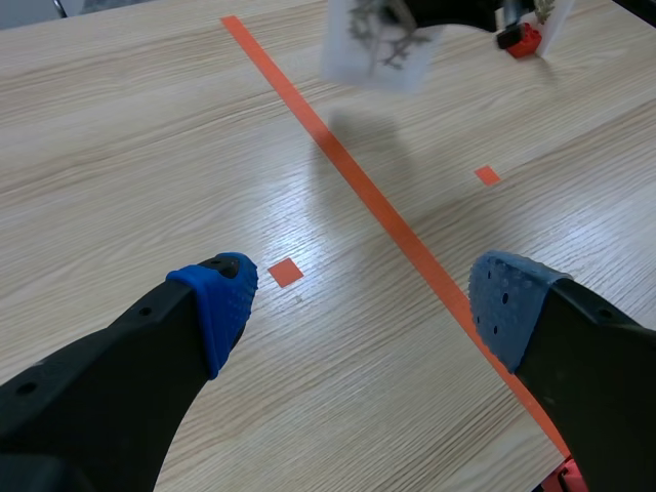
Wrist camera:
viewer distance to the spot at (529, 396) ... 28 cm
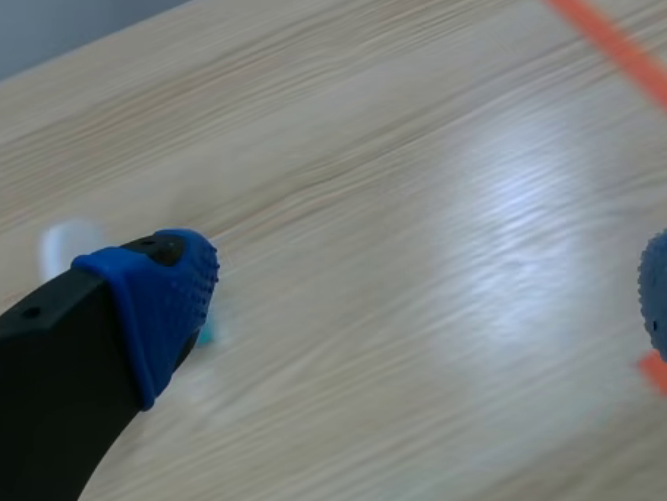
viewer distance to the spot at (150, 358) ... 10 cm
